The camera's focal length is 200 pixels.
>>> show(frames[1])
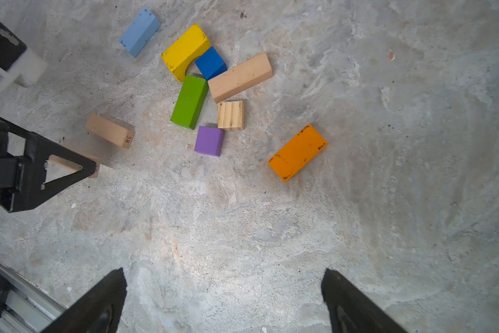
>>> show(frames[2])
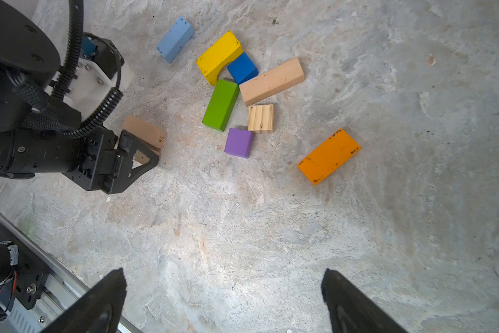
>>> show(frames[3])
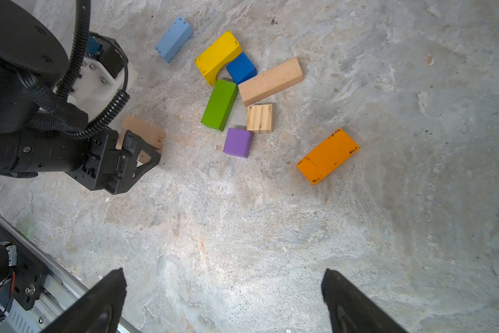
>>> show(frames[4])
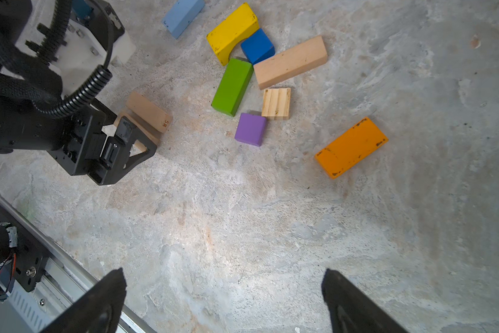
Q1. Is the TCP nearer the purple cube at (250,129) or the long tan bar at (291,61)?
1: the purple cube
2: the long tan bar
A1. 1: the purple cube

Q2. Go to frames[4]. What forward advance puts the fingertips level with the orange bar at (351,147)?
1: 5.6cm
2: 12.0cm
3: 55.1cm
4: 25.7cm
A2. 2: 12.0cm

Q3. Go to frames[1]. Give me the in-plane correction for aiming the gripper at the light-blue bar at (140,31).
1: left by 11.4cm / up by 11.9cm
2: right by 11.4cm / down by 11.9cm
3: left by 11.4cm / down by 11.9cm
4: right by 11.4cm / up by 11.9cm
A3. 1: left by 11.4cm / up by 11.9cm

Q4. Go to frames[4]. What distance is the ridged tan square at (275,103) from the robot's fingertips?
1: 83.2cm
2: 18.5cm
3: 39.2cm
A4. 2: 18.5cm

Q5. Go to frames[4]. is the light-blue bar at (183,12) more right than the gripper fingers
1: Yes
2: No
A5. 2: No

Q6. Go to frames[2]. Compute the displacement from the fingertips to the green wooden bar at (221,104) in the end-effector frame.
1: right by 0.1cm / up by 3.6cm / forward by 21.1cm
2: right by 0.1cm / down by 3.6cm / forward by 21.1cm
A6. 1: right by 0.1cm / up by 3.6cm / forward by 21.1cm

